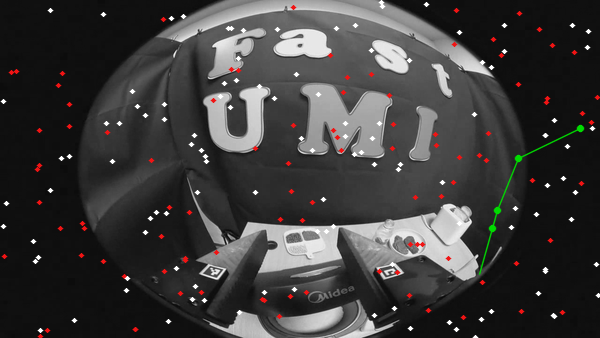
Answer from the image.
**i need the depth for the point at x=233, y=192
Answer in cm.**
approximately 76.9 centimetres

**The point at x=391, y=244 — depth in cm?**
approximately 48.6 centimetres

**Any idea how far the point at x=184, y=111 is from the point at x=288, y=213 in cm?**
approximately 82.2 centimetres

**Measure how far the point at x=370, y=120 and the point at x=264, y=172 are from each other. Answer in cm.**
approximately 51.3 centimetres

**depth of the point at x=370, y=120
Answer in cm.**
approximately 51.3 centimetres

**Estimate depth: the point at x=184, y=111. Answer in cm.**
approximately 54.0 centimetres

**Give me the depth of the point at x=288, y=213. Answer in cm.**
approximately 74.2 centimetres

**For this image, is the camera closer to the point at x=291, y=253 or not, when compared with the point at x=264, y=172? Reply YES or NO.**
YES

